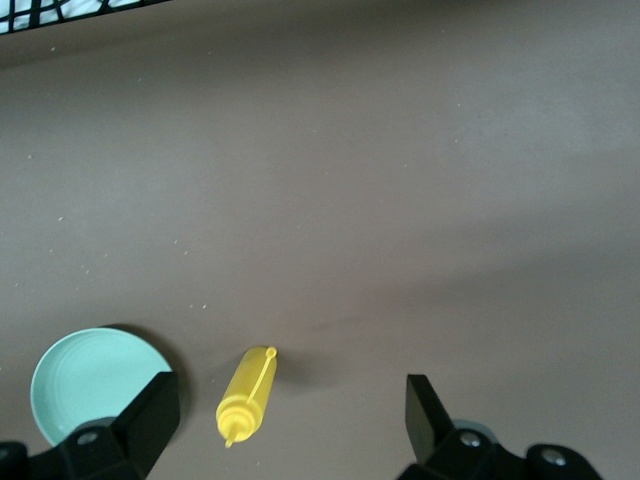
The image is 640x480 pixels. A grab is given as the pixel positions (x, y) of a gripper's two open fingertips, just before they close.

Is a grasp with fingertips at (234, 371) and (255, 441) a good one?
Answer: Yes

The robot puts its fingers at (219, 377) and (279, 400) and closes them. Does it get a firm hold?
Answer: No

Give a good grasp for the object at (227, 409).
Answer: [[212, 395], [273, 417]]

